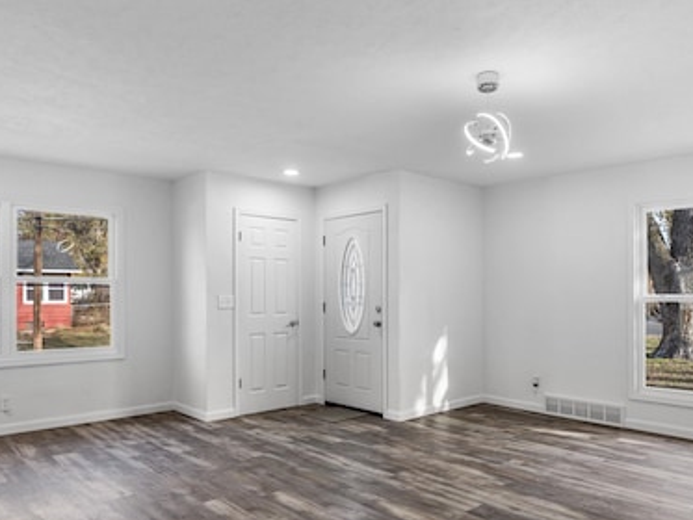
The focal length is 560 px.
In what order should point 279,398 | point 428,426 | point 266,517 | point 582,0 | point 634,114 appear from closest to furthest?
point 582,0 < point 266,517 < point 634,114 < point 428,426 < point 279,398

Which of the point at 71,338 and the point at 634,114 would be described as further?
the point at 71,338

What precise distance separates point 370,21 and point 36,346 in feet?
15.1

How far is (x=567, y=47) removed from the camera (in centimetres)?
288

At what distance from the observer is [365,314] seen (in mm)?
6098

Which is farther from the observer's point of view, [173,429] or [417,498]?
[173,429]

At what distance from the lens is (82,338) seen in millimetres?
5760

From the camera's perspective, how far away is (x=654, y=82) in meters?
3.32

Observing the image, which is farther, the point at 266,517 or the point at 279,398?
the point at 279,398

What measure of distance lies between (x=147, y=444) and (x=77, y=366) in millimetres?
1380

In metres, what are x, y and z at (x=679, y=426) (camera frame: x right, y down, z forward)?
(3.00, 1.50, 4.84)

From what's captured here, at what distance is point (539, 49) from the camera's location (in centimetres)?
291

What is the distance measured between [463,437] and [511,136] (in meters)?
2.62

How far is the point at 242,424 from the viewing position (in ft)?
18.2

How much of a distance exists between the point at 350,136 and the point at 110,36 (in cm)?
207

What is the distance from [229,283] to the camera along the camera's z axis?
5962 mm

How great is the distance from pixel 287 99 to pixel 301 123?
0.52 m

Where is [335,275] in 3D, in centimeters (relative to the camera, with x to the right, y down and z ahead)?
(-12, 19, 647)

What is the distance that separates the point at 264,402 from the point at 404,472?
2557 millimetres

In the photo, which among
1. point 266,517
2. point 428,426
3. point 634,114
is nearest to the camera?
point 266,517

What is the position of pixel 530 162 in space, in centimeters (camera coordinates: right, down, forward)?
(178, -93, 538)

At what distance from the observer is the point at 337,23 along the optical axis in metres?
2.70

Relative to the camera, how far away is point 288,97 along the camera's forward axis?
370cm
